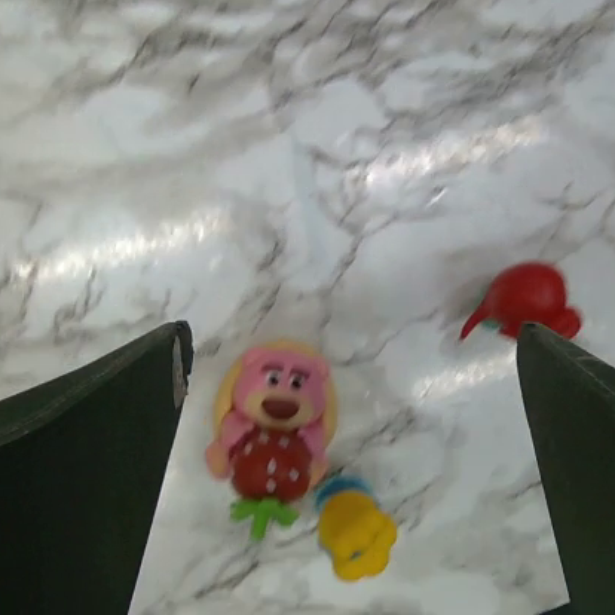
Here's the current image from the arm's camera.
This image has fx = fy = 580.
Relative to the gripper, how far over to the left or right is the red toy @ (526, 294)? Roughly is fine. 7 cm to the right.
Distance the end effector must still advance to draw even with the red toy @ (526, 294)? Roughly is fine. 6 cm.
